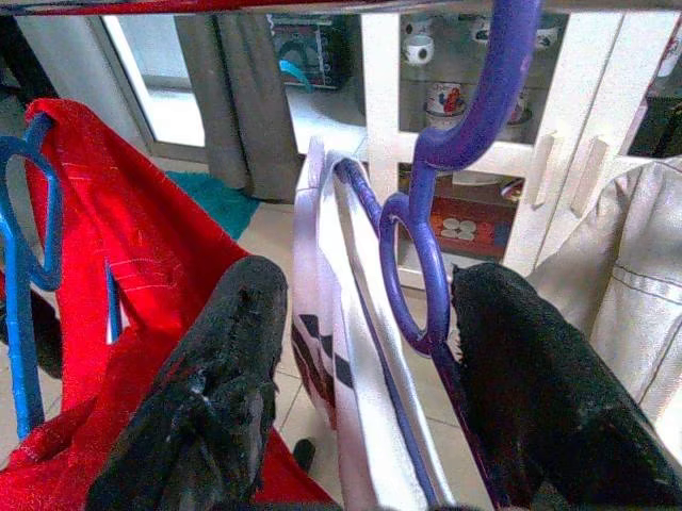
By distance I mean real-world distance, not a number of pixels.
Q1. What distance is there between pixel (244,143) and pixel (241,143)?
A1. 2.0 centimeters

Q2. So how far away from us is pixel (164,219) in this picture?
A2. 25.3 centimeters

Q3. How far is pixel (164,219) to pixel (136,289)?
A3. 4.4 centimeters

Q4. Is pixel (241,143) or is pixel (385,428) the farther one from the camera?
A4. Pixel (241,143)

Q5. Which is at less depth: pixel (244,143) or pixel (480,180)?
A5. Pixel (480,180)

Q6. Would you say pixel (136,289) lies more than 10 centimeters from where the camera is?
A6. Yes

